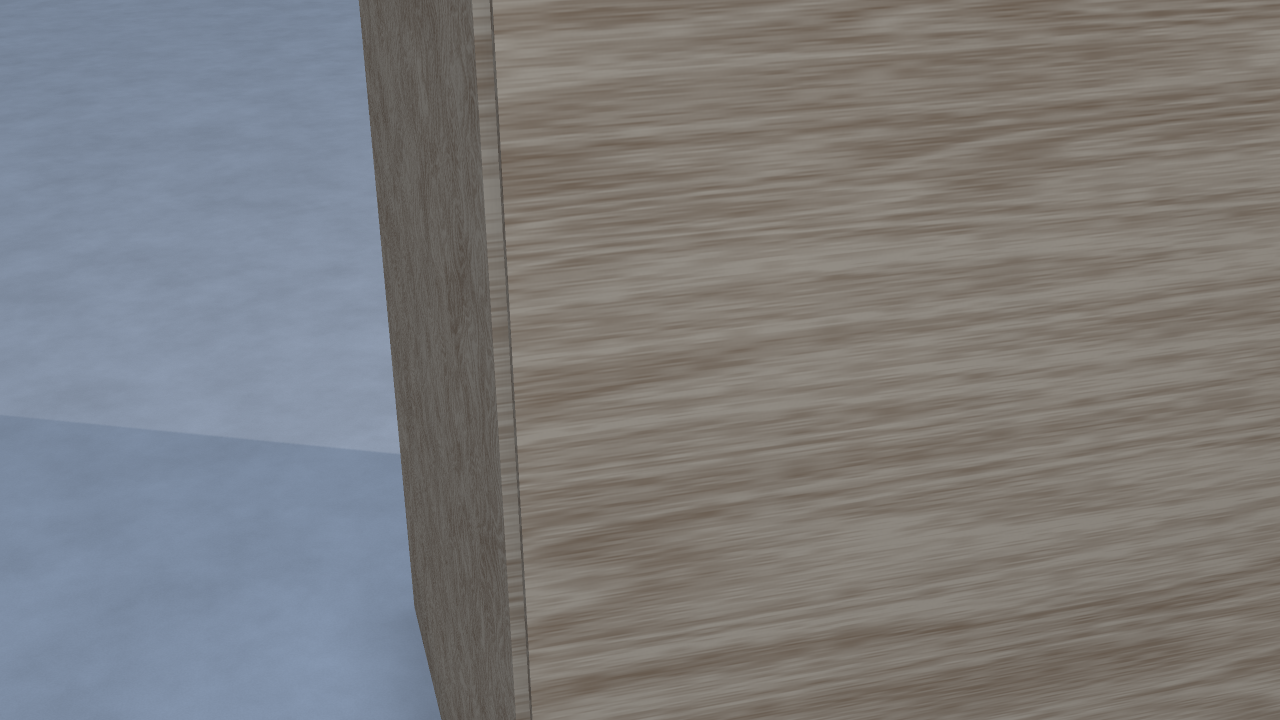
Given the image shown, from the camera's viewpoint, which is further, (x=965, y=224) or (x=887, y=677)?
(x=887, y=677)

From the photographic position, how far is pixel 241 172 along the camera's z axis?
4.624ft

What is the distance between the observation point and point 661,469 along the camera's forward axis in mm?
355

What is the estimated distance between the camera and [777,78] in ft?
1.063

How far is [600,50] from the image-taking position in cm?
31.1

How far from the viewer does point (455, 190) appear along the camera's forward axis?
366mm

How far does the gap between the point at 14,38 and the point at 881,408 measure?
2.000m

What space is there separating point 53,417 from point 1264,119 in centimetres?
75.9

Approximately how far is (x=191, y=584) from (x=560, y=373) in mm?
452

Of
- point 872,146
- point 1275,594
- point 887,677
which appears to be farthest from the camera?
point 1275,594

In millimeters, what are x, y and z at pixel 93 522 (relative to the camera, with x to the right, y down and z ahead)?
(-294, 87, 784)

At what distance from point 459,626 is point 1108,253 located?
0.249 m

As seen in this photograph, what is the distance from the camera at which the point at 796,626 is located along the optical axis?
1.260 ft

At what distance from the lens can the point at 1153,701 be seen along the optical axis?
430 millimetres

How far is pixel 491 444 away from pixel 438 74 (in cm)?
9.6

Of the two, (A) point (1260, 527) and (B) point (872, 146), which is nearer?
(B) point (872, 146)

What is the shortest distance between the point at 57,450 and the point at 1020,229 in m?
0.677

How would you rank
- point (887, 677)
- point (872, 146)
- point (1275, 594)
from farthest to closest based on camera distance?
point (1275, 594) > point (887, 677) > point (872, 146)

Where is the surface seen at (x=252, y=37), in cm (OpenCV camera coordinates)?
(-54.3, -45.2, 204.1)

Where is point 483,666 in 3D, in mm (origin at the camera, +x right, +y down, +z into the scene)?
(-47, 92, 436)

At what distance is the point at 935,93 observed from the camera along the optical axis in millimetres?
336

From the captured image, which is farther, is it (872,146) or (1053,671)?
(1053,671)

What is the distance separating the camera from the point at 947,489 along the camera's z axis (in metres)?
0.380
